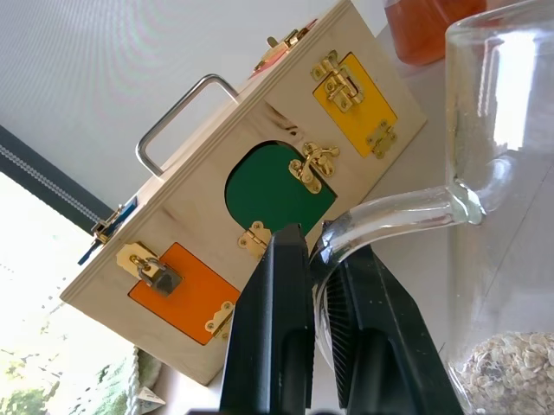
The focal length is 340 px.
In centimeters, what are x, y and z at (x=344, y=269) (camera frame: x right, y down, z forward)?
(1.4, 1.3, 7.2)

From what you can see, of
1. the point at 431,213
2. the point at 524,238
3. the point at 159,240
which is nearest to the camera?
the point at 431,213

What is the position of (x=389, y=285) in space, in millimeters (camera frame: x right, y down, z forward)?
(23, 16, 69)

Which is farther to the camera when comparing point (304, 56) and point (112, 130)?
point (112, 130)

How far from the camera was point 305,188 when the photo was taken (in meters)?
0.265

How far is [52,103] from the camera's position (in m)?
0.540

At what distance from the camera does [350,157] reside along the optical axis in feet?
0.908

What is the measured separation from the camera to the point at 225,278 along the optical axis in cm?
25.2

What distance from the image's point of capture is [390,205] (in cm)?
7.7

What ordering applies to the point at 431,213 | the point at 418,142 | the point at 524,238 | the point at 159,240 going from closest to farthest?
the point at 431,213, the point at 524,238, the point at 159,240, the point at 418,142

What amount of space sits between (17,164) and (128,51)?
0.262m

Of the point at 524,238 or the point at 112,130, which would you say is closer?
the point at 524,238

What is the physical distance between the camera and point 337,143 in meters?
0.270

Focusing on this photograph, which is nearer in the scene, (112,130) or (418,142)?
(418,142)

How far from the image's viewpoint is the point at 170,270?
0.228 meters

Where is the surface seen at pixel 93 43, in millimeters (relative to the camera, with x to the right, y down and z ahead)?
(-280, -255, 517)

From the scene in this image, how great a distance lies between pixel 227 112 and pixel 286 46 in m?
0.076

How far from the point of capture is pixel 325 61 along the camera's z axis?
25.1cm

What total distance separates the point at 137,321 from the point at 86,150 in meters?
0.445

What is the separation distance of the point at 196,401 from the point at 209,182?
0.170m

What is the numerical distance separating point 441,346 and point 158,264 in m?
0.169

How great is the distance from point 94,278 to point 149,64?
1.420 feet

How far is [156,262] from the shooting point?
22.3 cm
